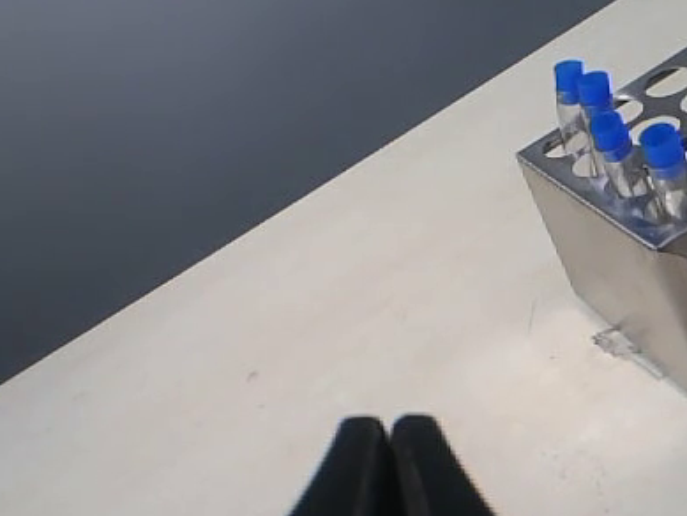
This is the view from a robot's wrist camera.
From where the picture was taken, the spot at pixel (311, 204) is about 69 cm away.
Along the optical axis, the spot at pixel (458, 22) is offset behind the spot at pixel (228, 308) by 41 cm.
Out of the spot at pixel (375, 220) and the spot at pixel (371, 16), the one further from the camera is the spot at pixel (371, 16).
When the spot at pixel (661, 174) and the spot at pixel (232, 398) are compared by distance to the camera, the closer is the spot at pixel (661, 174).
